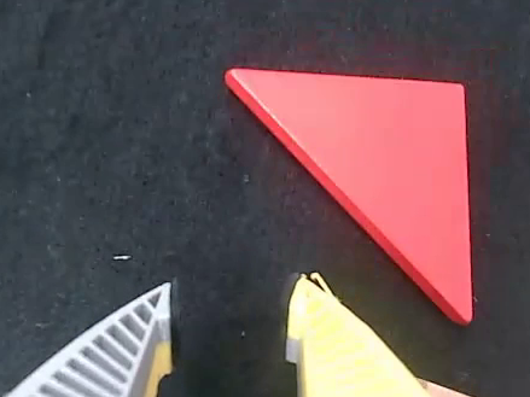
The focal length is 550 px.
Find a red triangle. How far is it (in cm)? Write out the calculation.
Location: (377, 165)
Edges: (340, 204), (463, 85)
Span in the image = √((463 − 340)² + (204 − 85)²) = 171 px
True span ≈ 5.1 cm
Depth = focal length × true span ÷ span in the image = 550 × 5.1 ÷ 171 = 16.4 cm
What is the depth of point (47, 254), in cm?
14.6
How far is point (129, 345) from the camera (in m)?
0.109
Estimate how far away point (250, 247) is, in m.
0.153
